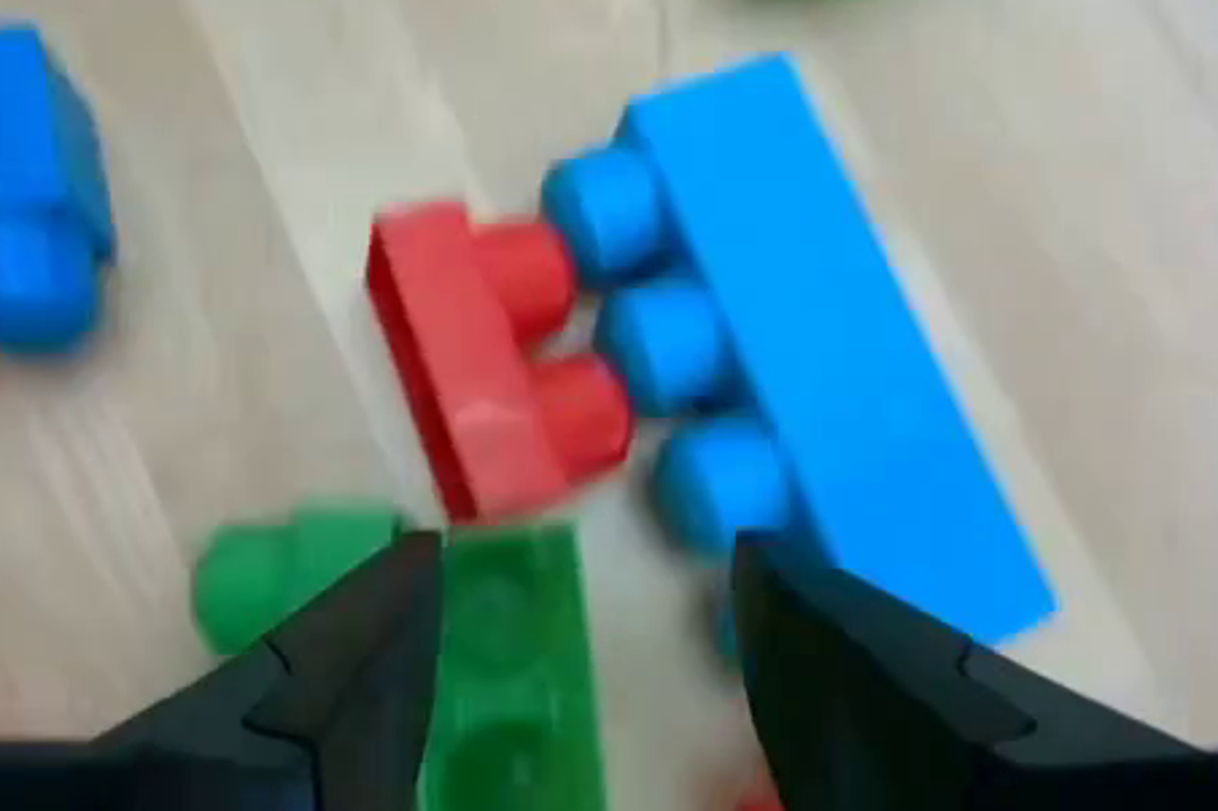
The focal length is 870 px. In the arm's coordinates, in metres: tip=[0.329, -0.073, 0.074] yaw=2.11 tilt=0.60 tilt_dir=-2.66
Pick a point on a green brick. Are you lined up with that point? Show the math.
Green brick: pixel (513, 691)
Where the gripper would land if lowered straight down: (553, 578)
Offset right in the picture ≈ -0.007 m
Offset up in the picture ≈ -0.019 m
Picture right, in the arm's axes = (cos(yaw), sin(yaw)) = (cos(2.11), sin(2.11)) = (-0.513, 0.858)
Picture up, in the arm's axes = (-sin(yaw), cos(yaw)) = (-0.858, -0.513)
Move = offset right × picture right + offset up × picture up = -0.007 × (-0.513, 0.858) + (-0.019) × (-0.858, -0.513) = (0.020, 0.004) m
New position = tip + move = (0.329, -0.073) + (0.020, 0.004) = (0.349, -0.069) m
Length of the move = √(0.020² + 0.004²) = 0.02040 m
Lined up (within 0.02 m)? 0.02040 ≥ 0.02, so no
